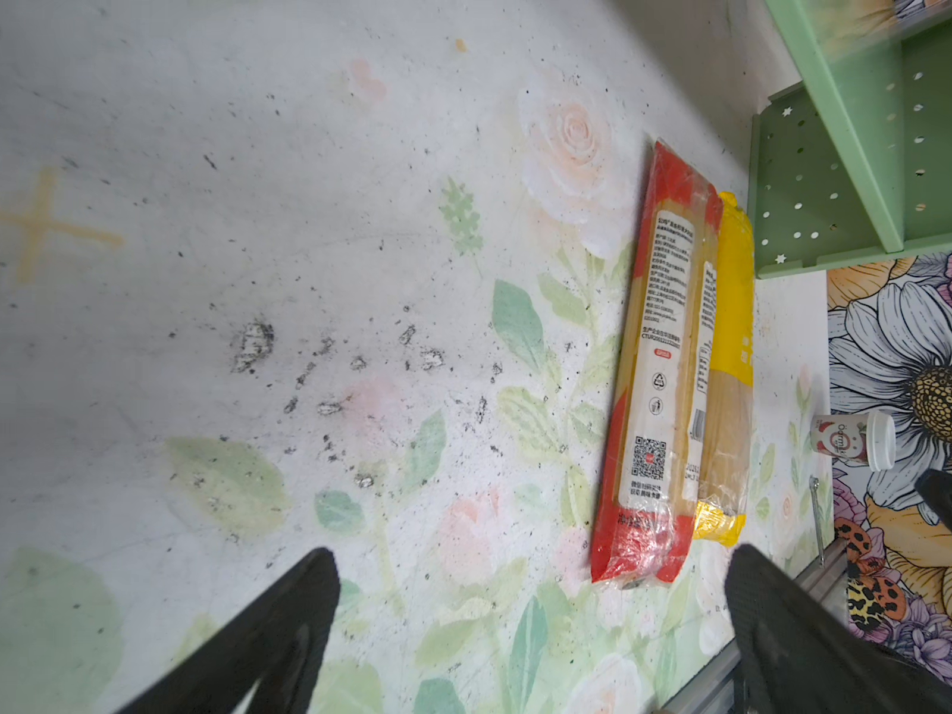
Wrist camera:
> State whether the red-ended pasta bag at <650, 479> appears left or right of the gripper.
right
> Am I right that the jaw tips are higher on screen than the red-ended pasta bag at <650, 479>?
no
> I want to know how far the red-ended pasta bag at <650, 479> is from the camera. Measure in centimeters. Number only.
25.3
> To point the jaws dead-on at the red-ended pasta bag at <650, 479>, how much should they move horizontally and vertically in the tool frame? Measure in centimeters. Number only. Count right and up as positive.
7.5, -9.7
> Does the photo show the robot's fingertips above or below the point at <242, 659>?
above
